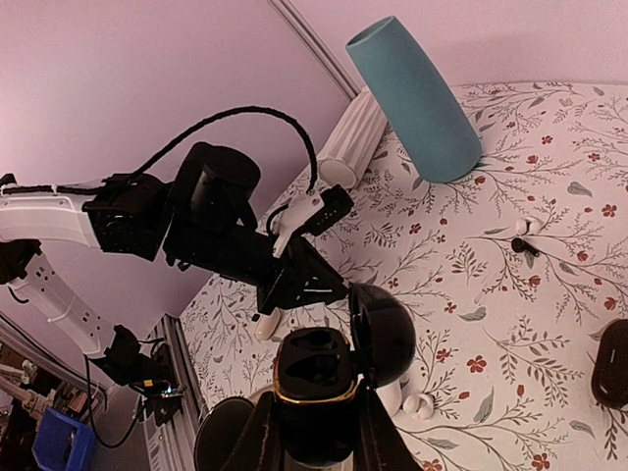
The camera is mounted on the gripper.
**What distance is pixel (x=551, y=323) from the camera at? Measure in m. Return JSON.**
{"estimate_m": 0.227}

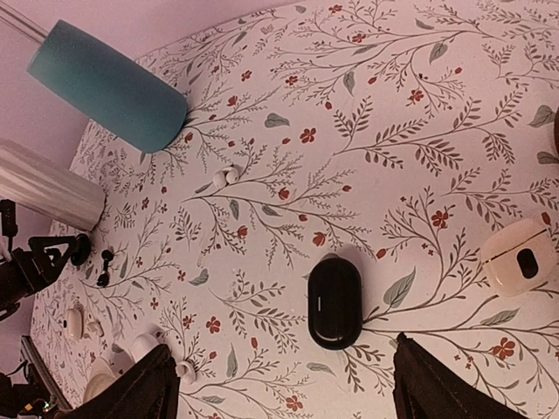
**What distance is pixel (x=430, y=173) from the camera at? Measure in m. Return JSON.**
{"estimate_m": 0.210}

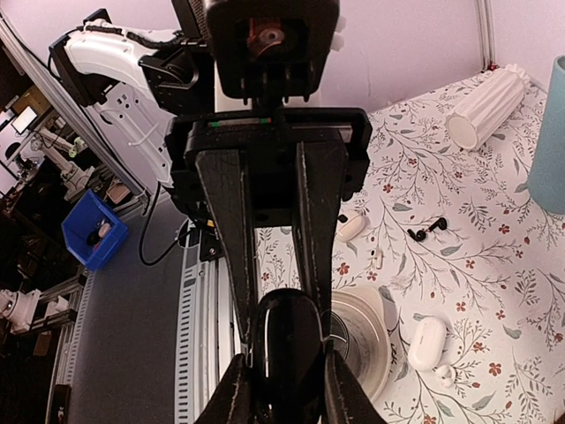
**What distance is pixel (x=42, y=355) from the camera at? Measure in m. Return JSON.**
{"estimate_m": 0.593}

